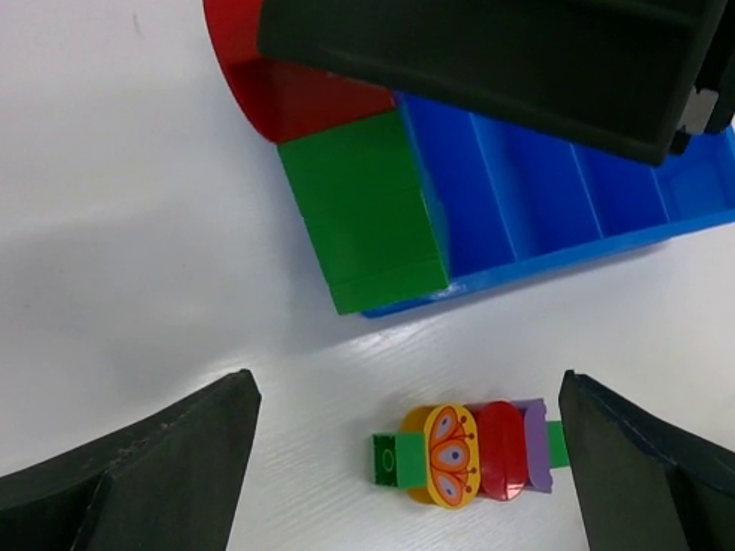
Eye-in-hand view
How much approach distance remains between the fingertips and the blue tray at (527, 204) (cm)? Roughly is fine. 28 cm or so.
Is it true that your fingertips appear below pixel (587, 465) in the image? Nope.
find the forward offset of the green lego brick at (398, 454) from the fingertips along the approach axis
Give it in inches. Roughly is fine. About 3 in.
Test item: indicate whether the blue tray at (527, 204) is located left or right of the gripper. Right, that's it.
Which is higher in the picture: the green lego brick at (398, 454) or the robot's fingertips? The robot's fingertips are higher in the picture.
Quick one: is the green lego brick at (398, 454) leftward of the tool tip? Yep.
